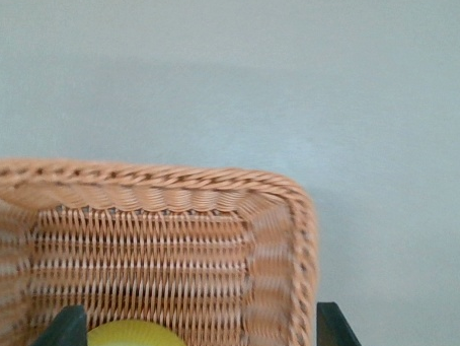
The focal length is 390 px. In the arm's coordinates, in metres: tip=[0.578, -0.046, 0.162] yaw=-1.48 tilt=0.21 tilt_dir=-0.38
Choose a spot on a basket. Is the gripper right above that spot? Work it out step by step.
Basket: at (203, 253)
Going straight down, the gripper lands at: (194, 255)
Offset right in the picture ≈ 0.007 m
Offset up in the picture ≈ 0.001 m
Picture right, in the arm's axes = (cos(yaw), sin(yaw)) = (cos(-1.48), sin(-1.48)) = (0.091, -0.996)
Picture up, in the arm's axes = (-sin(yaw), cos(yaw)) = (0.996, 0.091)
Move = offset right × picture right + offset up × picture up = 0.007 × (0.091, -0.996) + 0.001 × (0.996, 0.091) = (0.002, -0.007) m
Goal = tip + move = (0.578, -0.046) + (0.002, -0.007) = (0.580, -0.053) m
Length of the move = √(0.002² + (-0.007)²) = 0.007 m
Lined up (within 0.02 m)? 0.007 < 0.02, so yes
